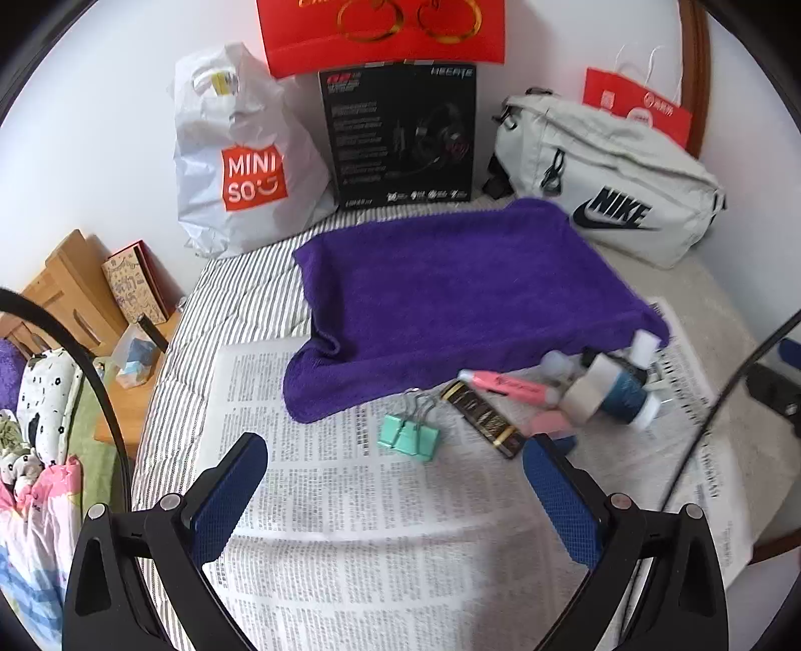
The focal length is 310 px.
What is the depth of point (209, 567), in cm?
16.1
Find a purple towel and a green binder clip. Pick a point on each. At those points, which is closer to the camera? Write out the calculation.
Purple towel: at (413, 301), depth ≈ 31.2 cm
Green binder clip: at (404, 432), depth ≈ 22.4 cm
Comparison: 22.4 < 31.2
Closer to the camera: green binder clip
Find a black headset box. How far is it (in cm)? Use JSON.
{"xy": [401, 123], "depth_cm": 34.0}
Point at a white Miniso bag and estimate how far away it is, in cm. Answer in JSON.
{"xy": [251, 175], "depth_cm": 30.2}
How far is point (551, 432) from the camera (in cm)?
20.5
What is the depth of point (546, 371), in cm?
23.9
